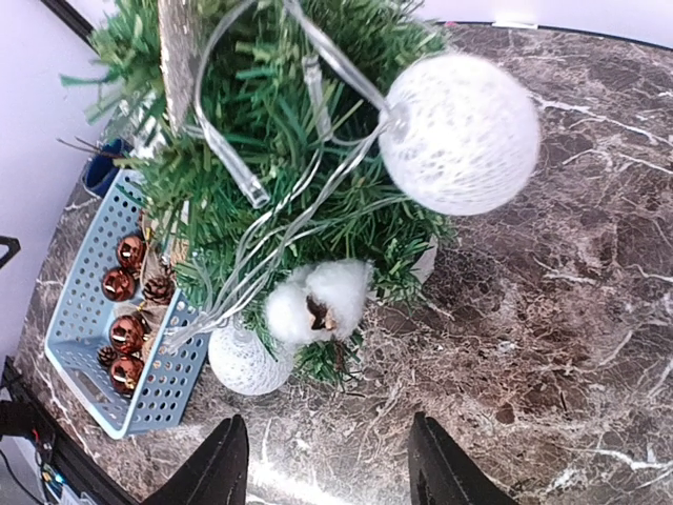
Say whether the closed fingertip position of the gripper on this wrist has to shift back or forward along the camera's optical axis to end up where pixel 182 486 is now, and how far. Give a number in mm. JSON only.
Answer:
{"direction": "back", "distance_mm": 35}

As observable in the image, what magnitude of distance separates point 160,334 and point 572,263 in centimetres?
36.1

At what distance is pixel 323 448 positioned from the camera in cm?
28.3

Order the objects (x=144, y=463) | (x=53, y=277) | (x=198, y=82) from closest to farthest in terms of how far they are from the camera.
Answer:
1. (x=198, y=82)
2. (x=144, y=463)
3. (x=53, y=277)

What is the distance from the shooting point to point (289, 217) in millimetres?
118

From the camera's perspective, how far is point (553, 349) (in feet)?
0.802

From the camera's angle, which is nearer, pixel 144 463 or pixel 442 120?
pixel 442 120

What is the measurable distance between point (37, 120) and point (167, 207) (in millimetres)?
750

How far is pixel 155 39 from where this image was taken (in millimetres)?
82

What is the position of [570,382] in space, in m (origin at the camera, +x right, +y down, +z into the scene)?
(0.194, 0.103, 0.229)

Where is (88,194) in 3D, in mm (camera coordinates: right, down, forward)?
(-458, -114, 584)

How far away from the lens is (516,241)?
0.941 feet

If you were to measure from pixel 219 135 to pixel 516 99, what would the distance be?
0.079 meters

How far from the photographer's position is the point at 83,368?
0.347m

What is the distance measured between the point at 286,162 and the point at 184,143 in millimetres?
30

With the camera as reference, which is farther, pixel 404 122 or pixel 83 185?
pixel 83 185

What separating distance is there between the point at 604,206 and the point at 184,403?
1.509 feet

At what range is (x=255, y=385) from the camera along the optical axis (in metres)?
0.180

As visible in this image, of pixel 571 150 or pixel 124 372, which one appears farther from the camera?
pixel 124 372

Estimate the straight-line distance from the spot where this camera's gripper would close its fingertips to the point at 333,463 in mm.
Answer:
222

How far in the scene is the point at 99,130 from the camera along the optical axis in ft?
2.282

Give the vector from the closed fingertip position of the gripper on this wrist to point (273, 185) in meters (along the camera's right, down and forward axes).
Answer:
(-0.016, -0.072, 0.011)

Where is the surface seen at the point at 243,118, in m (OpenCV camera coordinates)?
(-0.023, -0.038, 0.094)

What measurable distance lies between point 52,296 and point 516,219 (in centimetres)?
72.1

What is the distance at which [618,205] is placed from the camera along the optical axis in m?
0.257

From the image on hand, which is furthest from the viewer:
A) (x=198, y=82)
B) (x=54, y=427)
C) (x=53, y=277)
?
(x=53, y=277)

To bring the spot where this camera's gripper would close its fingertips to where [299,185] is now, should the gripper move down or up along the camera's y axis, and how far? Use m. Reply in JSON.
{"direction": "up", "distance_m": 0.072}
